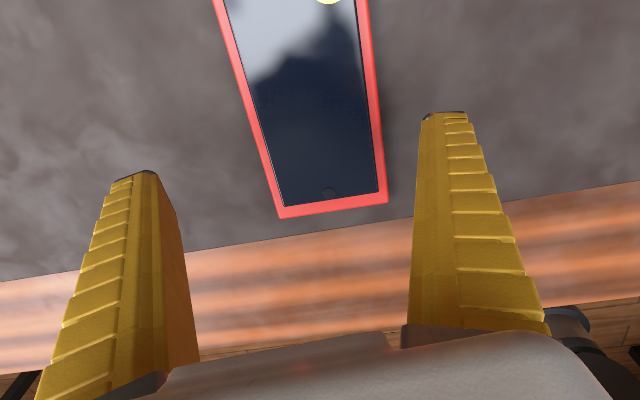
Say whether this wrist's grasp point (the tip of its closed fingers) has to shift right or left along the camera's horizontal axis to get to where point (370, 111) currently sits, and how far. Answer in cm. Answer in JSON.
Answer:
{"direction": "right", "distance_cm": 4.1}

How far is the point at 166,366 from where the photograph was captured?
6.8 cm

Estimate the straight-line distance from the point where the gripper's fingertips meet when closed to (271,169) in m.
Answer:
0.053

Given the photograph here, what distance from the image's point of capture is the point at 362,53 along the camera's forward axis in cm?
18.1

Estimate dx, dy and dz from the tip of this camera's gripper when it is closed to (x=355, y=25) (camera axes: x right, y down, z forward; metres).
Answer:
(0.030, -0.070, 0.004)

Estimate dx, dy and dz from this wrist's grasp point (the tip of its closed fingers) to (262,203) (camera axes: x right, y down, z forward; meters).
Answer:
(-0.027, 0.018, 0.072)

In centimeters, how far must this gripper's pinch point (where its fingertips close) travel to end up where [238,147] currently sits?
6.6

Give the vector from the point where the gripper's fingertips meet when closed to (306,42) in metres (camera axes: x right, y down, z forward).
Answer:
(0.006, -0.064, 0.008)

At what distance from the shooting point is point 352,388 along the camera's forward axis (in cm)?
4.5

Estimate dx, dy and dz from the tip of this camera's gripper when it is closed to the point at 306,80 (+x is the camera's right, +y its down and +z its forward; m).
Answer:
(0.005, -0.048, 0.018)

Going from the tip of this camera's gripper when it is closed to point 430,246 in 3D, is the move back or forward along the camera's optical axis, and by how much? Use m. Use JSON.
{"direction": "back", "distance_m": 0.085}

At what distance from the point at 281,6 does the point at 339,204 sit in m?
0.118

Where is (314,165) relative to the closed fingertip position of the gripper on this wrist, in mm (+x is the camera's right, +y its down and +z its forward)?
(9, -6, 44)

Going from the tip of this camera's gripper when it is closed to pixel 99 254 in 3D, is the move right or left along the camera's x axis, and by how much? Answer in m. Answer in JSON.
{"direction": "left", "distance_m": 0.052}

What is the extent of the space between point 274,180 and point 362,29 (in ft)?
0.328

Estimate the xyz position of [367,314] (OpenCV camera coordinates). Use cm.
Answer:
(4.2, 10.2, 30.9)

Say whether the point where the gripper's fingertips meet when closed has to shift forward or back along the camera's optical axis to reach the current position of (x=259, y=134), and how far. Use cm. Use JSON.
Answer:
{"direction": "forward", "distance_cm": 3.7}

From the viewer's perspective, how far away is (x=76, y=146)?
21.9 cm

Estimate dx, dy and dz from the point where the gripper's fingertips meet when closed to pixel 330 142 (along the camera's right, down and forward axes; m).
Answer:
(0.019, -0.018, 0.036)

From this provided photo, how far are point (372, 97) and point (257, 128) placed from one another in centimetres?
6.8
